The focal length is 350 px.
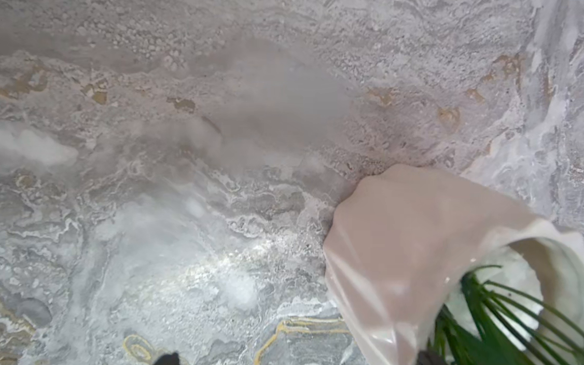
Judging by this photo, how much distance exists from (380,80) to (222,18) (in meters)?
0.080

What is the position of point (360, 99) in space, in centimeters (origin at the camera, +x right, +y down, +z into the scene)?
(3.5, -3.9, 17.4)

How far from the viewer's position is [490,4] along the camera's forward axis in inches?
6.99

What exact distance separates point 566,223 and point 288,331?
0.190m

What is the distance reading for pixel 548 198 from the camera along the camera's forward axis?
216mm

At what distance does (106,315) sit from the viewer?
0.171m

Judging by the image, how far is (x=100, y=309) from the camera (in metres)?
0.169

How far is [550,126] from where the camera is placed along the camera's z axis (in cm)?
20.4

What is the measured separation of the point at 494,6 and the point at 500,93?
0.141ft

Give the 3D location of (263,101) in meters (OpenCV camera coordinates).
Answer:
(-0.013, -0.036, 0.164)

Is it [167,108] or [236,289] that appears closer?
[167,108]

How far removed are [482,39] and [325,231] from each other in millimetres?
127

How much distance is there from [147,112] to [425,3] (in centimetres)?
14.2

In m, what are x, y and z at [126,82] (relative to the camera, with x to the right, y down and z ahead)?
(-0.070, -0.040, 0.149)

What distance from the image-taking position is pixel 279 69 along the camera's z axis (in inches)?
6.36

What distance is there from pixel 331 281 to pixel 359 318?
35 millimetres

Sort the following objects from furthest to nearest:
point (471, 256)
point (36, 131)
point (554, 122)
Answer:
1. point (554, 122)
2. point (36, 131)
3. point (471, 256)

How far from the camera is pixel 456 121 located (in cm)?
18.9

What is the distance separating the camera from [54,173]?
0.496ft

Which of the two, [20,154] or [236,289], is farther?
[236,289]

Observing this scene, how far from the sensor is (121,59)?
147 mm

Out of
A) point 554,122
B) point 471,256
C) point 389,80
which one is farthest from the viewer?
point 554,122

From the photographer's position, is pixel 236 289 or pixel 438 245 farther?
pixel 236 289
